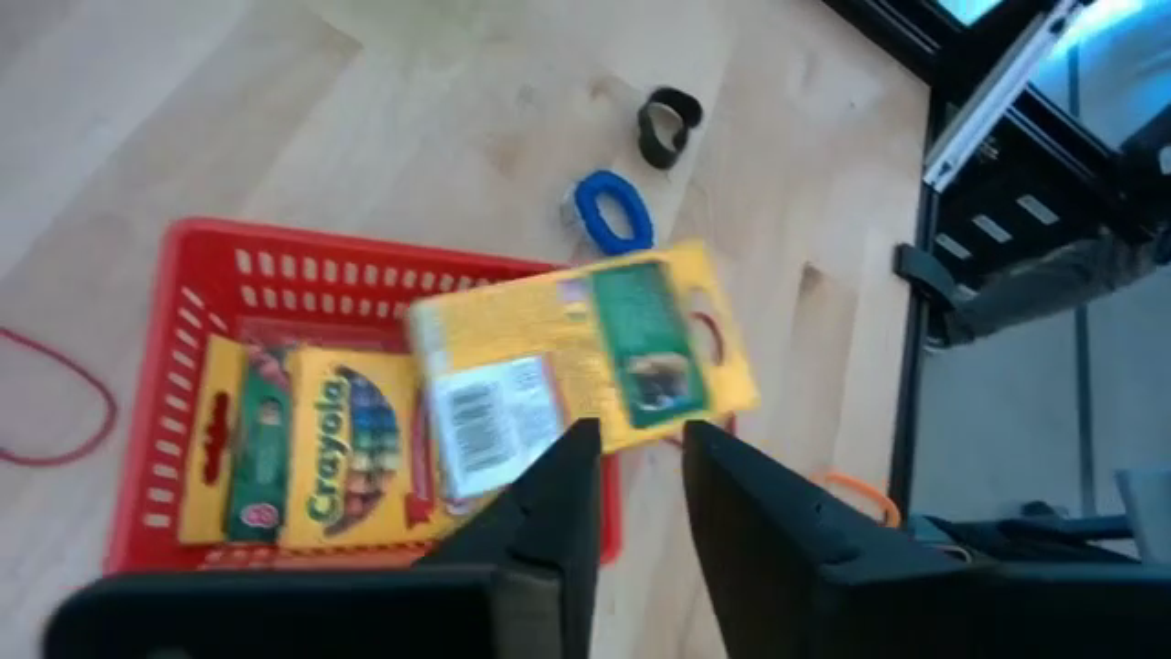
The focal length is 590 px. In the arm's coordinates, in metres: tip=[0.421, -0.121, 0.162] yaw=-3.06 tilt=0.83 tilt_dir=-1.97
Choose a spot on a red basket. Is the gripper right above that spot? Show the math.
Red basket: at (332, 284)
Where the gripper would land: (474, 494)
Error right in the picture ≈ -0.054 m
Error up in the picture ≈ 0.074 m
Picture right, in the arm's axes = (cos(yaw), sin(yaw)) = (cos(-3.06), sin(-3.06)) = (-0.997, -0.082)
Picture up, in the arm's axes = (-sin(yaw), cos(yaw)) = (0.082, -0.997)
Move = error right * picture right + error up * picture up = -0.054 * (-0.997, -0.082) + 0.074 * (0.082, -0.997) = (0.060, -0.069) m
New position = tip + move = (0.421, -0.121) + (0.060, -0.069) = (0.481, -0.190) m
Distance to move = sqrt(0.060^2 + (-0.069)^2) = 0.091 m
Lined up (within 0.02 m)? 0.091 >= 0.02, so no
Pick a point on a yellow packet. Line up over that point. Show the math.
Yellow packet: at (213, 429)
Where the gripper would land: (474, 494)
Error right in the picture ≈ -0.084 m
Error up in the picture ≈ 0.021 m
Picture right, in the arm's axes = (cos(yaw), sin(yaw)) = (cos(-3.06), sin(-3.06)) = (-0.997, -0.082)
Picture up, in the arm's axes = (-sin(yaw), cos(yaw)) = (0.082, -0.997)
Move = error right * picture right + error up * picture up = -0.084 * (-0.997, -0.082) + 0.021 * (0.082, -0.997) = (0.085, -0.014) m
New position = tip + move = (0.421, -0.121) + (0.085, -0.014) = (0.506, -0.135) m
Distance to move = sqrt(0.085^2 + (-0.014)^2) = 0.086 m
Lined up before the move (within 0.02 m)? 0.086 >= 0.02, so no
